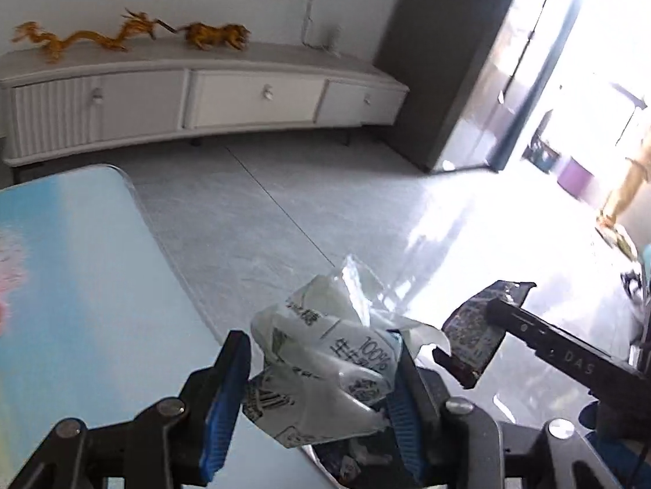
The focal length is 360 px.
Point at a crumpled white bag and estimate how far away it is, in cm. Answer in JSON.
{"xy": [326, 365], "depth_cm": 10.6}
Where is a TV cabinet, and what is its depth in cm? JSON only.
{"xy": [204, 98], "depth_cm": 112.4}
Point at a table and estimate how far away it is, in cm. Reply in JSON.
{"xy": [100, 319], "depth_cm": 24.9}
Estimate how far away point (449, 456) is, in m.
0.067
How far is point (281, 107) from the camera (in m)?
1.368
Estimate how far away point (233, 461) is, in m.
0.206
